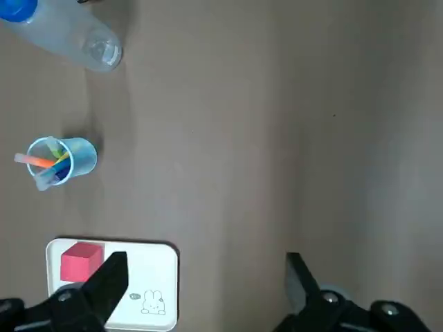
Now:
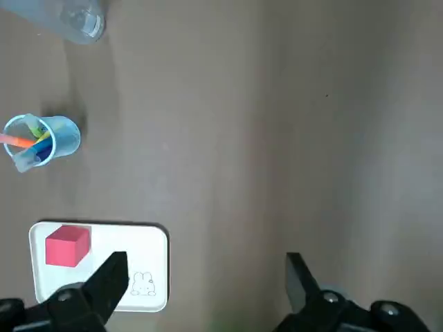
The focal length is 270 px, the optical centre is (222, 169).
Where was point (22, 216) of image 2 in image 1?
[40, 233]
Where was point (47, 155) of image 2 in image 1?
[65, 175]
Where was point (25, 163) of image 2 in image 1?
[45, 182]
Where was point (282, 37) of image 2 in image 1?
[289, 61]
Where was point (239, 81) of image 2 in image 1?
[247, 103]
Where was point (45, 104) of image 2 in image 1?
[65, 128]
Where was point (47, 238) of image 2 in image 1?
[62, 255]
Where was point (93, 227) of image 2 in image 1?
[106, 244]
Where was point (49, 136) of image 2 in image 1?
[68, 157]
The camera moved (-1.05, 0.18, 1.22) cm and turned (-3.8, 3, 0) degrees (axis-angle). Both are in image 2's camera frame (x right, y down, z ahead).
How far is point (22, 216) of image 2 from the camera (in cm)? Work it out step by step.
Match in image 1: (40, 233)
Lens distortion: small
Corrected for the turn = (40, 233) rotated by (3.8, -3, 0) degrees = (21, 216)
Disparity in x = 21 - 22 = -1 px, too small to triangulate
Depth by eye ~ 59.0 cm
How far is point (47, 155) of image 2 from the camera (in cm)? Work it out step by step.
Match in image 1: (65, 175)
Lens distortion: small
Corrected for the turn = (65, 175) rotated by (3.8, -3, 0) degrees = (45, 157)
Disparity in x = 45 - 47 = -2 px, too small to triangulate
Depth by eye ~ 48.4 cm
